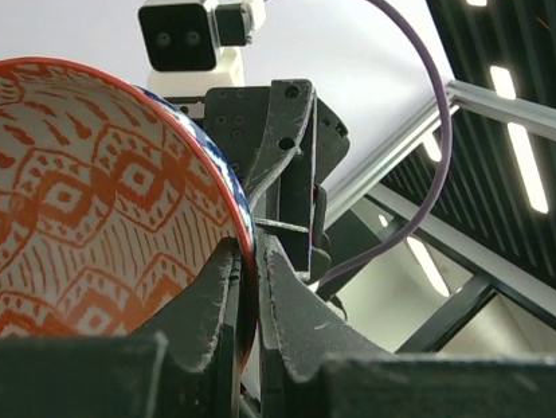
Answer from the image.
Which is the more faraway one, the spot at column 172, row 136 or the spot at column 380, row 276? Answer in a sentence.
The spot at column 380, row 276 is farther.

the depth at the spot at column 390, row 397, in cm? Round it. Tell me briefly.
Close to 3 cm.

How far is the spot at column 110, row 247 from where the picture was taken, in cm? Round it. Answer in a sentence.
The depth is 18 cm.

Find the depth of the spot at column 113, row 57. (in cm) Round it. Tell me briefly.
Looks like 61 cm.

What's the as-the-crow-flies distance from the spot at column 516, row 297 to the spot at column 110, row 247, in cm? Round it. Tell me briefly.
Looks like 413 cm.

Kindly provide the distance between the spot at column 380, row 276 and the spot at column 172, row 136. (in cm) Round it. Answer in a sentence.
I get 454 cm.

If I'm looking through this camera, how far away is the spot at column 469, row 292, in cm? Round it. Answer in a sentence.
It's roughly 411 cm from the lens.

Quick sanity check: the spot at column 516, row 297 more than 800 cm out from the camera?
No

